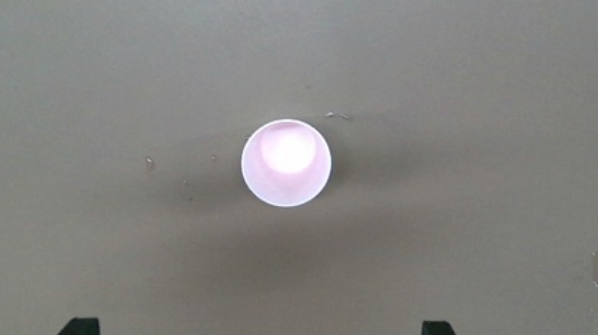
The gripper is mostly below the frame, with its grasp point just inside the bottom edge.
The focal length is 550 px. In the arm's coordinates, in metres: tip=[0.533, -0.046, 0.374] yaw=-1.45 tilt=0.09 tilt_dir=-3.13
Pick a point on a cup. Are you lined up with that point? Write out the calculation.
Cup: pixel (287, 161)
Spot straight below the gripper: (291, 124)
Gap right in the picture ~ -0.005 m
Gap up in the picture ~ -0.038 m
Picture right, in the arm's axes = (cos(yaw), sin(yaw)) = (cos(-1.45), sin(-1.45)) = (0.121, -0.993)
Picture up, in the arm's axes = (-sin(yaw), cos(yaw)) = (0.993, 0.121)
Move = gap right * picture right + gap up * picture up = -0.005 * (0.121, -0.993) + (-0.038) * (0.993, 0.121) = (-0.038, 0.000) m
New position = tip + move = (0.533, -0.046) + (-0.038, 0.000) = (0.495, -0.046) m
Distance to move = sqrt((-0.038)**2 + 0.000**2) = 0.038 m
Lined up (within 0.02 m)? 0.038 >= 0.02, so no
